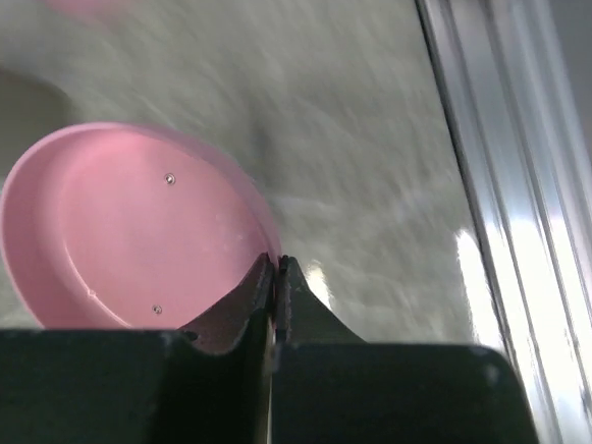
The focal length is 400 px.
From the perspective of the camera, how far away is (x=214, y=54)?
0.382m

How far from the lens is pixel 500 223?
0.336 m

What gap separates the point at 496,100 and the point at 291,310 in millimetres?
324

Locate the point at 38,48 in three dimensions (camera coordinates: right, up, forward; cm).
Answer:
(-27.3, 18.4, 41.6)

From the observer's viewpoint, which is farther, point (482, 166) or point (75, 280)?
point (482, 166)

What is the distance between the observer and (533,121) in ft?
1.086

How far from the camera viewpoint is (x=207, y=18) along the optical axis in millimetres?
383

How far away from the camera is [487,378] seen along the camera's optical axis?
0.031 metres

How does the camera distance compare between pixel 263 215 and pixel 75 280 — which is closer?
pixel 263 215

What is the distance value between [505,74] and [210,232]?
30.6cm

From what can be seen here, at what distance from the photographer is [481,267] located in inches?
13.36

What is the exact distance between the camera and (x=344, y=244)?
0.360 m

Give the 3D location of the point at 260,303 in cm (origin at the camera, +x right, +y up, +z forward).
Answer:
(-0.9, -2.0, 9.7)

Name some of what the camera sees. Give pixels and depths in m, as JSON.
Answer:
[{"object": "pink lid", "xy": [124, 235], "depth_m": 0.165}]

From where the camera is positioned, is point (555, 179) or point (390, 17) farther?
point (390, 17)

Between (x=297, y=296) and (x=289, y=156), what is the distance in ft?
0.915

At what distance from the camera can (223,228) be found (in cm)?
15.5

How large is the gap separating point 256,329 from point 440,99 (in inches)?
12.75
